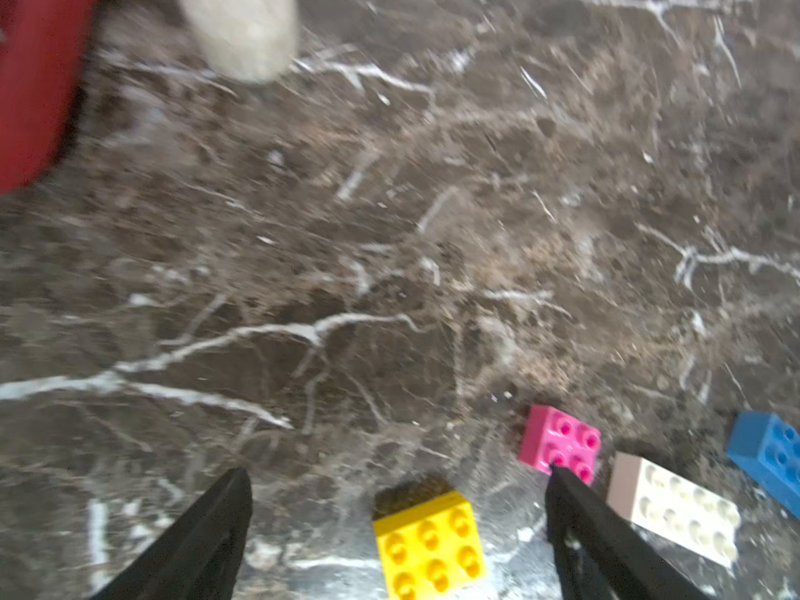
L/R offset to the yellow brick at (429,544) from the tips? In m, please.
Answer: 0.016 meters to the right
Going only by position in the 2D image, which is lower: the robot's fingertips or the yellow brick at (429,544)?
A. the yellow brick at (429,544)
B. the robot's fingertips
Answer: A.
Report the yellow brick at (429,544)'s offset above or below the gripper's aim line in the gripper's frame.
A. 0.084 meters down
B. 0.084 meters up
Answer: A.
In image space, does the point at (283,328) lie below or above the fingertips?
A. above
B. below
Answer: A.
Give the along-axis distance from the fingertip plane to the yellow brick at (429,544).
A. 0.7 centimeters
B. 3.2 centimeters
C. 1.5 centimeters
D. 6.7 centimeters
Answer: B.
